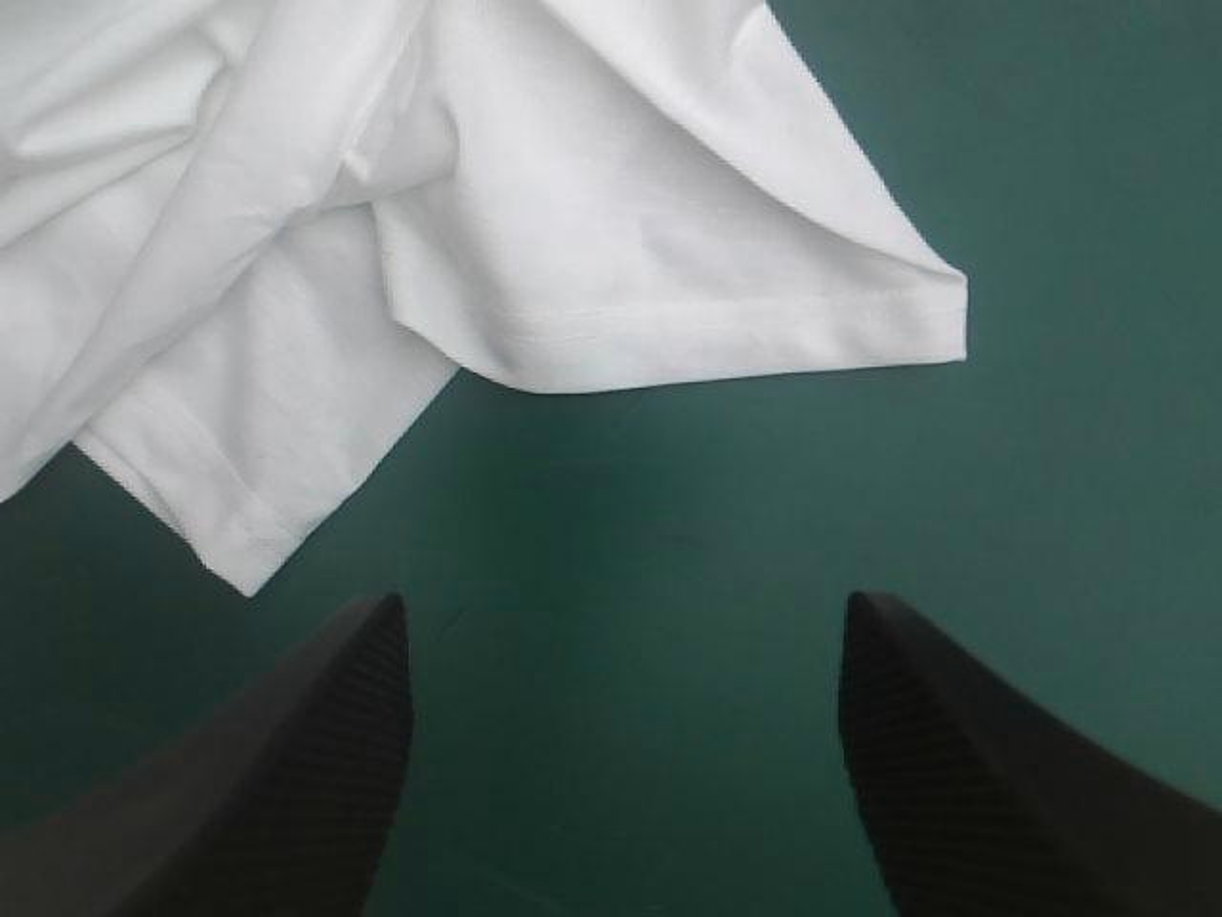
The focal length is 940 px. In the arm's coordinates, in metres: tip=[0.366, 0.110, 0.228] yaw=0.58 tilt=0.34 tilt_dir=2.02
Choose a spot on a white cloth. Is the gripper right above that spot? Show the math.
White cloth: pixel (281, 211)
Where the gripper would land: (588, 511)
Error right in the image ≈ -0.077 m
Error up in the image ≈ 0.076 m
Image right, in the arm's axes = (cos(yaw), sin(yaw)) = (cos(0.58), sin(0.58)) = (0.836, 0.548)
Image up, in the arm's axes = (-sin(yaw), cos(yaw)) = (-0.548, 0.836)
Move = error right × image right + error up × image up = -0.077 × (0.836, 0.548) + 0.076 × (-0.548, 0.836) = (-0.106, 0.021) m
Target = tip + move = (0.366, 0.110) + (-0.106, 0.021) = (0.260, 0.131) m
Distance to move = √((-0.106)² + 0.021²) = 0.108 m
Lined up (within 0.02 m)? 0.108 ≥ 0.02, so no
